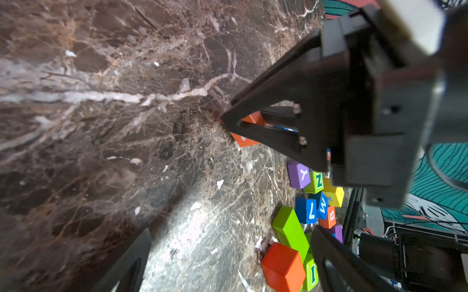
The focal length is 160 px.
<question>how far ahead along the gripper direction is the block located at (281, 263)</question>
<answer>approximately 2.9 centimeters</answer>
<question>Determine, in the wrist camera frame, whether the TCP must shift up or down to point straight at the block located at (281, 263).</question>
<answer>down</answer>
<question>Determine whether the blue cube located at (306, 205) is positioned to the right of the gripper in the frame. (yes/no)</question>
<answer>yes</answer>
